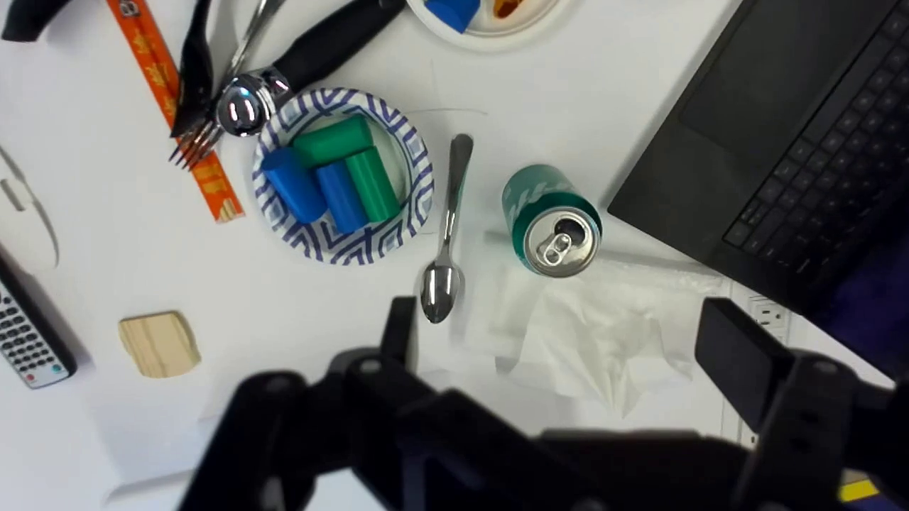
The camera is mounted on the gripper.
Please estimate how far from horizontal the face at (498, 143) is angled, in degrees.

0

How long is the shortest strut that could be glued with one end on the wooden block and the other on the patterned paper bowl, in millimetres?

163

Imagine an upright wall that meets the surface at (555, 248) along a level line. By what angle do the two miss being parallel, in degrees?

80

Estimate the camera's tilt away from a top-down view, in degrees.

21

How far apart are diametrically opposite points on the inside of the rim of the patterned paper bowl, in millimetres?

134

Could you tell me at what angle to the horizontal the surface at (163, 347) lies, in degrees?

2

